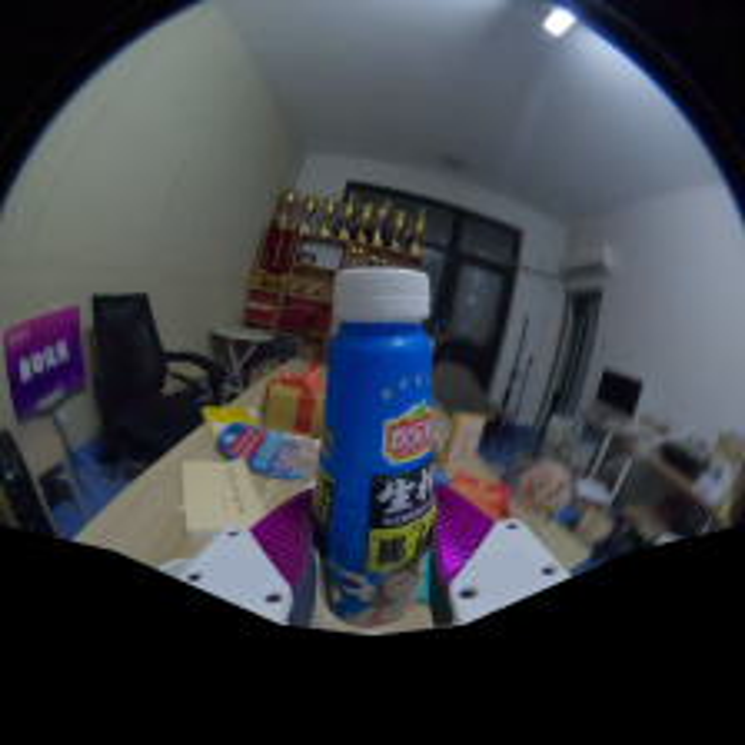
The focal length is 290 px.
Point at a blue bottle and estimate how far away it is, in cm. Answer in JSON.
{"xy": [374, 500], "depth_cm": 9.2}
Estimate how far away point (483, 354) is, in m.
3.520
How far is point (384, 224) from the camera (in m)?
3.012
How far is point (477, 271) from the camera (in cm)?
330.7
